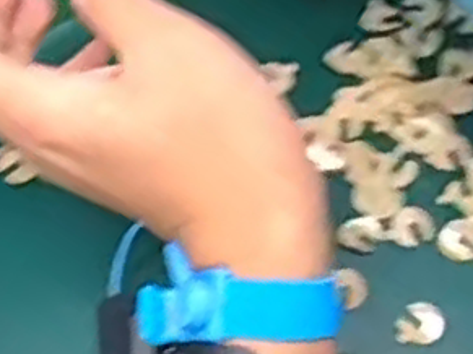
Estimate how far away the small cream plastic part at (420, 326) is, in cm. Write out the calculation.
Edges: (394, 323), (446, 323)
Real span ≈ 2.2 cm
Apparent span = 446 - 394 = 52 px
Focal length ≈ 1000 px
Distance = focal length * real span / apparent span = 1000 * 2.2 / 52 = 42.3 cm
